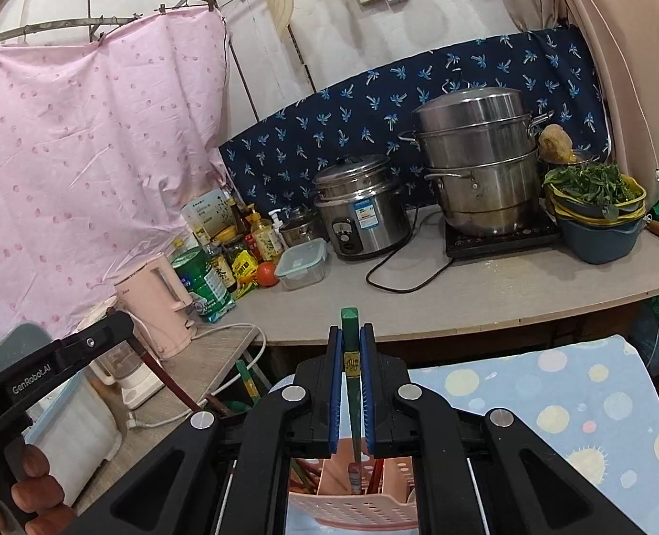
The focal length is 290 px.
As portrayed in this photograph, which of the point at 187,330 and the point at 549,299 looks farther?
the point at 187,330

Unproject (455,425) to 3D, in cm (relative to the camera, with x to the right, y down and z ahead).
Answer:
(2.9, 3.9, 5.9)

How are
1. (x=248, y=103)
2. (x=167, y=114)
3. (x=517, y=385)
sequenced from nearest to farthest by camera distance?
(x=517, y=385)
(x=167, y=114)
(x=248, y=103)

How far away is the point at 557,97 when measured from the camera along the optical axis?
1.898ft

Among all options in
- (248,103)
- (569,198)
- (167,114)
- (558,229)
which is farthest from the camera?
(248,103)

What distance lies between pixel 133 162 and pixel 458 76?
1097 millimetres

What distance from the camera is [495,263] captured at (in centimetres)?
58.7

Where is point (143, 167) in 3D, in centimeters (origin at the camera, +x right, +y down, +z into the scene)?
(-66.2, -34.6, 85.0)

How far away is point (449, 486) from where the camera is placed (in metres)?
0.04

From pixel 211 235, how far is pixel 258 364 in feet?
1.88

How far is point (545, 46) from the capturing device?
51.6cm

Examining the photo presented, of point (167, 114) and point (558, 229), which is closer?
point (558, 229)

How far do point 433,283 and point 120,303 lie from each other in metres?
0.75

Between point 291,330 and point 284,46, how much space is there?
106.0 cm

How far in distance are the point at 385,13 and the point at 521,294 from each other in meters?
1.02

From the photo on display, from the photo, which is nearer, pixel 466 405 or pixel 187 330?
pixel 466 405

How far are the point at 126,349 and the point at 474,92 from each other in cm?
104.9

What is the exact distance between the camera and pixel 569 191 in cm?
41.2

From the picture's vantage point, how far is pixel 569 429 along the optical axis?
241mm

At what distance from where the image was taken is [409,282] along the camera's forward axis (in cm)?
65.9

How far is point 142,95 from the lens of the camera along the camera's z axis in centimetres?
77.4

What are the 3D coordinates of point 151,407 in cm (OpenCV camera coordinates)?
(-40.3, 30.9, 51.6)

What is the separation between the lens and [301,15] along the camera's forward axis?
2.745ft
